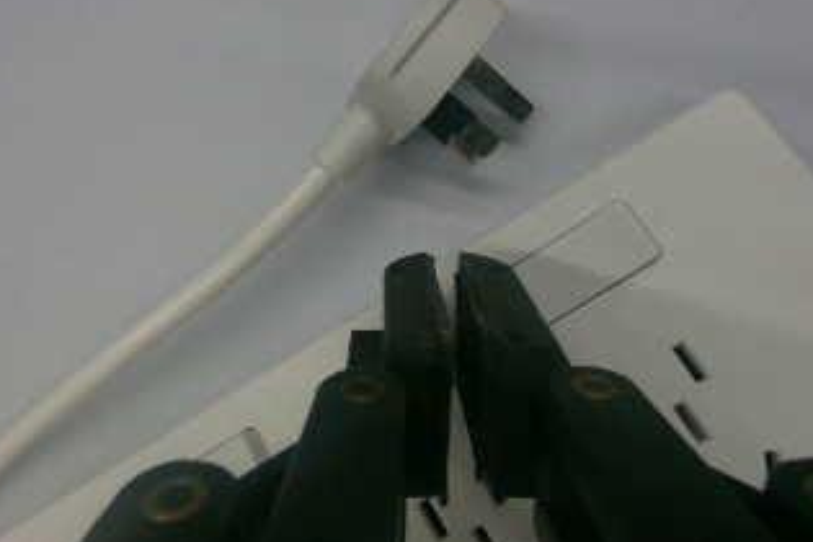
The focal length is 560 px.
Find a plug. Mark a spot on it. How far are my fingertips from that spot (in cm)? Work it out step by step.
Where the fingertips would meet: at (438, 300), depth ≈ 11.2 cm
Plug: at (403, 99), depth ≈ 11.6 cm
Ahead = object depth − fingertip depth = 11.6 − 11.2 = 0.4 cm
Right of the fingertips ≈ -0.7 cm
Down from the fingertips ≈ -4.1 cm
Straight-line distance = √(ahead² + right² + down²) = √(0.4² + (-0.7)² + (-4.1)²) = 4.2 cm
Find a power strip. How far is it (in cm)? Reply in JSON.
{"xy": [716, 287], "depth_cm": 10.5}
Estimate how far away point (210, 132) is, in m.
0.157
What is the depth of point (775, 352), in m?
0.101
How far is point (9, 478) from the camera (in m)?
0.146
